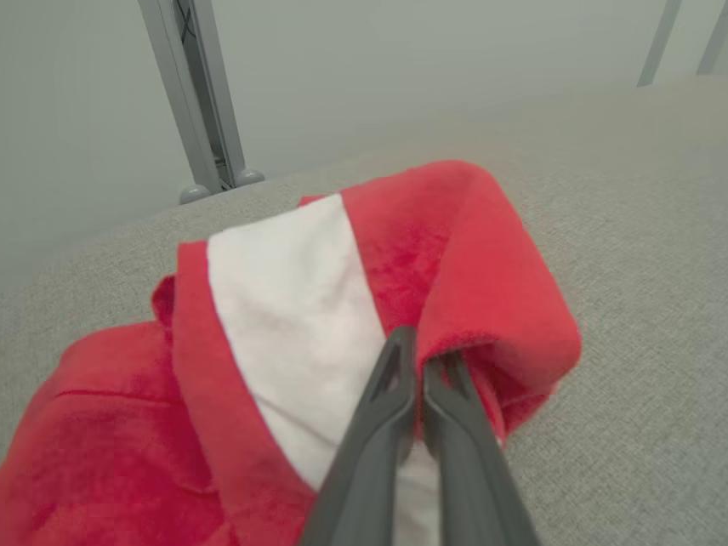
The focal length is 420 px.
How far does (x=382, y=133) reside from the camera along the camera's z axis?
0.686 m

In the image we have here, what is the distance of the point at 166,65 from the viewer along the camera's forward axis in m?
0.496

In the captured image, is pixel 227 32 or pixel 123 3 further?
pixel 227 32

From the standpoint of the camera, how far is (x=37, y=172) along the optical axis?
0.487 m

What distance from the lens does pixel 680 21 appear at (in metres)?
0.822

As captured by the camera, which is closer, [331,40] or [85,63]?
[85,63]

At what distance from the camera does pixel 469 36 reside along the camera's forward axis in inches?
25.90

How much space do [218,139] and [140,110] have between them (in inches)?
3.56

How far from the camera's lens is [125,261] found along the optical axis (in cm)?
23.6

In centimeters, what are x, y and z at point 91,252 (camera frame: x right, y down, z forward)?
(-15.0, -1.1, 24.8)

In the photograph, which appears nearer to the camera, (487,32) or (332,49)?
(332,49)

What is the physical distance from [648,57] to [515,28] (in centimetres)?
46.4

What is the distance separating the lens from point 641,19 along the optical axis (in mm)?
845

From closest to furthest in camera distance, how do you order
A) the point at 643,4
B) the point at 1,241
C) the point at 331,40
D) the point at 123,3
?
1. the point at 123,3
2. the point at 1,241
3. the point at 331,40
4. the point at 643,4

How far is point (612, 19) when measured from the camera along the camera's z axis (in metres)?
0.797

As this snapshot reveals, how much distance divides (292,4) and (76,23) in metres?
0.224

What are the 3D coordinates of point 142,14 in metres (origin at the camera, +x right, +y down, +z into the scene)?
(-0.223, -0.263, 0.460)

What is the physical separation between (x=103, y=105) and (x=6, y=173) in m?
0.121

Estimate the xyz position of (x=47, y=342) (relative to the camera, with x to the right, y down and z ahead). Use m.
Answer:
(-0.143, 0.032, 0.201)

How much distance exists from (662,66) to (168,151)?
3.243 feet

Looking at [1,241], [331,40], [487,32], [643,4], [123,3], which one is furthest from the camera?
[643,4]

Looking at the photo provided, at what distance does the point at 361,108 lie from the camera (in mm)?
646
